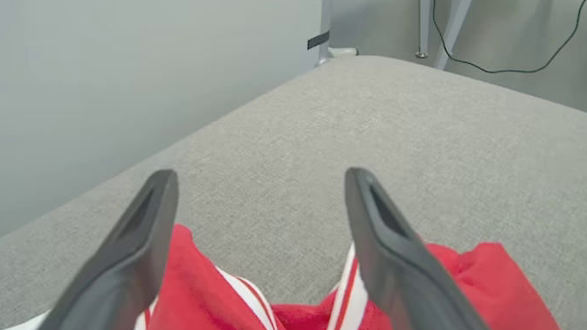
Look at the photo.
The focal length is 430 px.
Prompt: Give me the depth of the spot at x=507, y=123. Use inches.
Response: Around 18.0 in.

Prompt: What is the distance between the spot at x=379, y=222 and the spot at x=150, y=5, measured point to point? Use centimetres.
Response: roughly 53.9 cm

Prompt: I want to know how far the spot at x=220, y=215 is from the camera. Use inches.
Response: 13.0 in from the camera.

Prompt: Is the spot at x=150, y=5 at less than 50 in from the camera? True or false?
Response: true

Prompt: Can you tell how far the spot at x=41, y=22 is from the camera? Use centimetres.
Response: Roughly 44.0 cm from the viewpoint.

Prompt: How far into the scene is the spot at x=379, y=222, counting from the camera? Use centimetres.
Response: Close to 8.7 cm.

